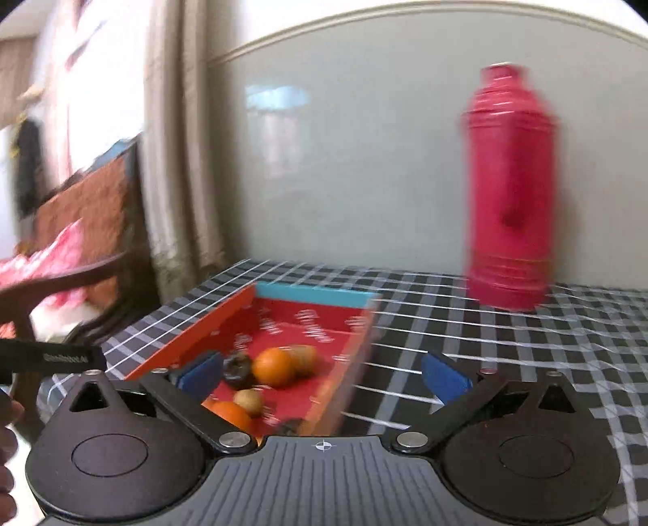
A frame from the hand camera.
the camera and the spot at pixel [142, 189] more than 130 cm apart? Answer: No.
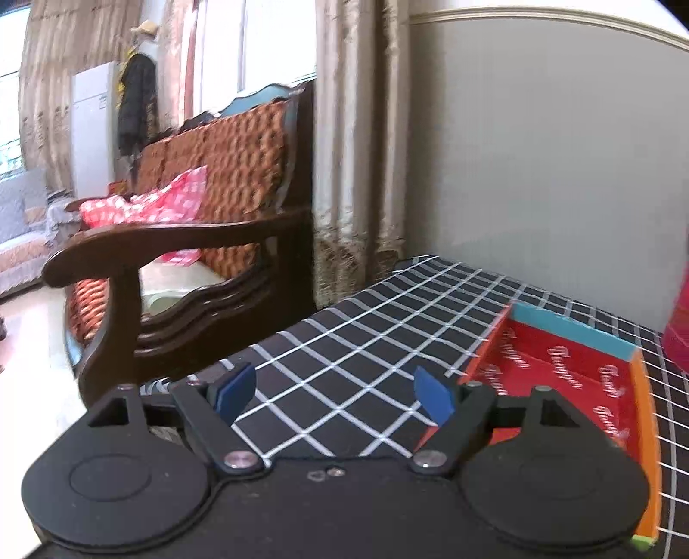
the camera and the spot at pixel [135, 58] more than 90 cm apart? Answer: Yes.
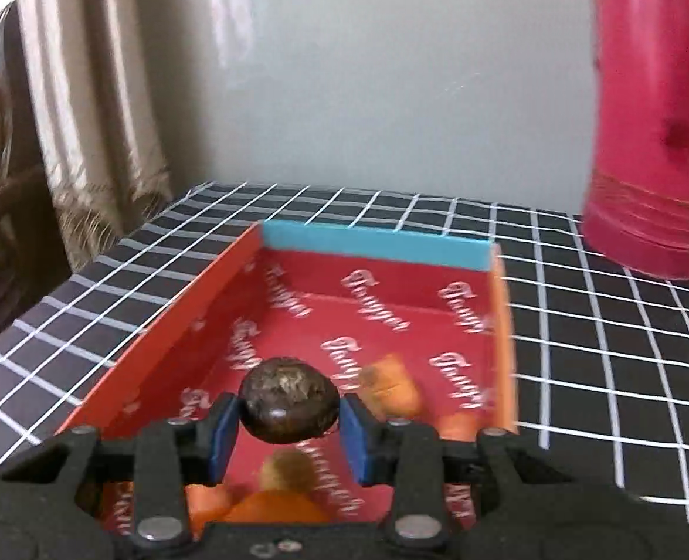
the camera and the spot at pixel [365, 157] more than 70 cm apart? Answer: No.
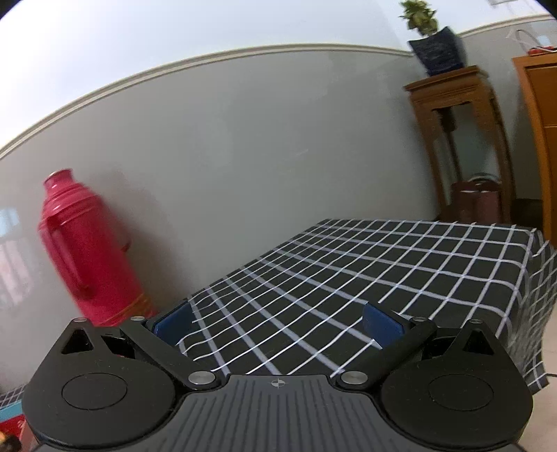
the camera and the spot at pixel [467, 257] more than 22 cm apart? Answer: Yes.
